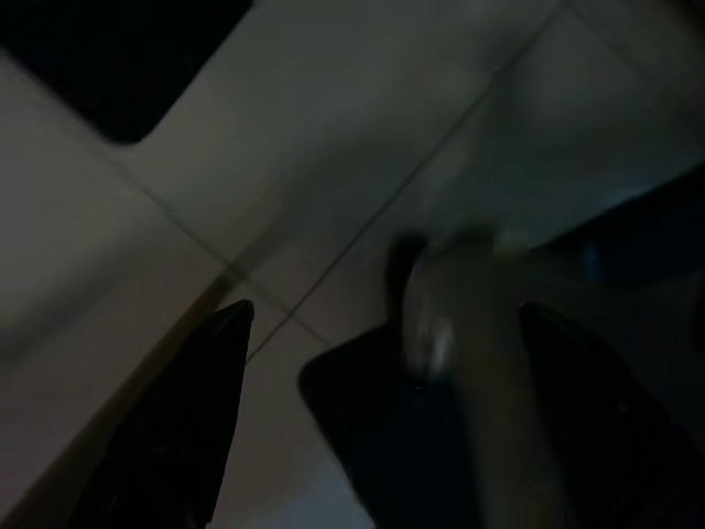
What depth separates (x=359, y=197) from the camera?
24.91 inches

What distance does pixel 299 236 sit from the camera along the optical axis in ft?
2.121

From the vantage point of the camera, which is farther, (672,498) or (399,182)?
(399,182)

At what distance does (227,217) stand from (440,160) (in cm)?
31.2

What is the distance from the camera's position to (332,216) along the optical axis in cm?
64.1

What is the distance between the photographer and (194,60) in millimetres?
613

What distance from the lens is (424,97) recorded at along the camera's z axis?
2.024ft

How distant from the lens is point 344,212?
2.095 ft

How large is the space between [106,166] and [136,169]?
0.044 m

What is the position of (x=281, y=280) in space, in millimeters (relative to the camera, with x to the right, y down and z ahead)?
(-109, 25, 654)

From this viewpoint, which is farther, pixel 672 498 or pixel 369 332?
pixel 369 332

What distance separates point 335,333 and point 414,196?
227 millimetres

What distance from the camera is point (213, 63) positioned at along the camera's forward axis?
618mm

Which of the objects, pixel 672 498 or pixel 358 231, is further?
pixel 358 231

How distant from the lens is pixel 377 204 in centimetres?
63.1

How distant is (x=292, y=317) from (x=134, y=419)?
591 mm

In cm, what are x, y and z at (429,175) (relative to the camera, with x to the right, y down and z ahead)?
(10.2, -12.3, 63.0)

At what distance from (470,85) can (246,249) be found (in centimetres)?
38.8

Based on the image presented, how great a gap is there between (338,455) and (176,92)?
0.568m

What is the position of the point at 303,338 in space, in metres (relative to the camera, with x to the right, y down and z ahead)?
(-0.078, 0.111, 0.662)

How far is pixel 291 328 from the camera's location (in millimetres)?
660
